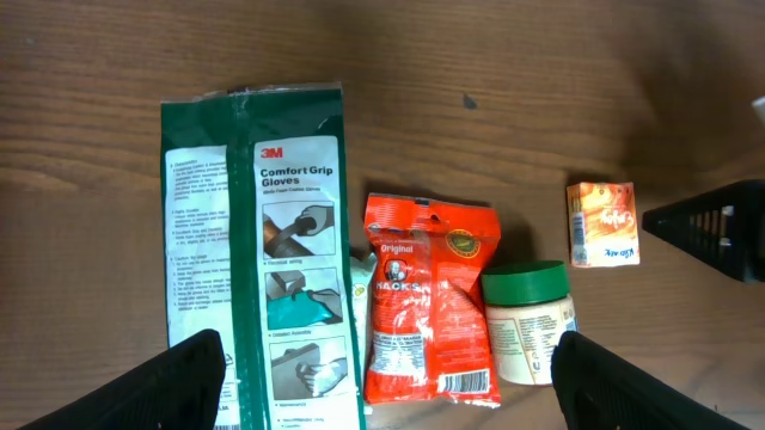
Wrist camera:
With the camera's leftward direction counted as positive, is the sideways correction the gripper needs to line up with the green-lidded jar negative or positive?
negative
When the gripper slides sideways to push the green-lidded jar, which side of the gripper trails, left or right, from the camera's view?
left
